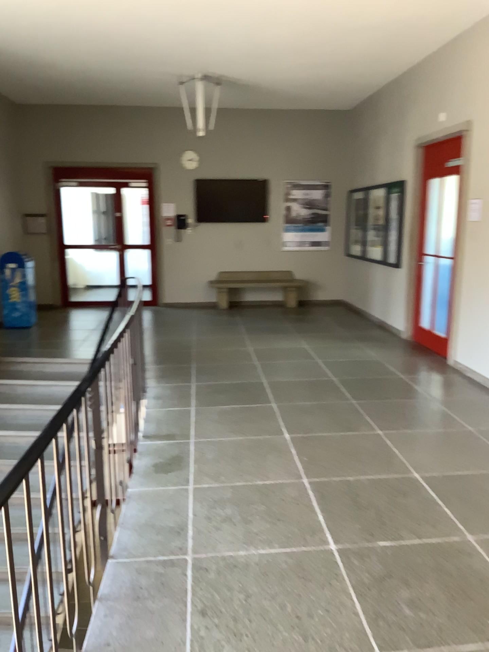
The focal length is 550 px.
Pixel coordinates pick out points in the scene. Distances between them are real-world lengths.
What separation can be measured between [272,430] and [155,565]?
1.68 m

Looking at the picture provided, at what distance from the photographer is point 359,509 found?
116 inches

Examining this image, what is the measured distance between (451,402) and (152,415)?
2478mm

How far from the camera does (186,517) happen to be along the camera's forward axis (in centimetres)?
288

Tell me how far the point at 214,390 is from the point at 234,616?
279cm

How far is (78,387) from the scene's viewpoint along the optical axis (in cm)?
223

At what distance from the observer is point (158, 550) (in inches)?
102

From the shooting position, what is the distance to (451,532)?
273 cm

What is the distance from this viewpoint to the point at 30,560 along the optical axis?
5.52 feet

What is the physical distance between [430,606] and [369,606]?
25 cm

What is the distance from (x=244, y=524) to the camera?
280 centimetres

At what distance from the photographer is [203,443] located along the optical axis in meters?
3.79

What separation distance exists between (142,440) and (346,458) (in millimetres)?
1405

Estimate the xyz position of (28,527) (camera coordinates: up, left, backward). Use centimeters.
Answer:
(-64, 66, -168)

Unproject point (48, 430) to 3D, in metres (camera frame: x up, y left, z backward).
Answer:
(-0.37, 0.65, -1.83)

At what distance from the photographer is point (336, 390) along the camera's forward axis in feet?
16.0

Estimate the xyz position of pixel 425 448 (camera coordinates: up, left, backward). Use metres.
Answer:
(-0.88, -1.23, -3.69)
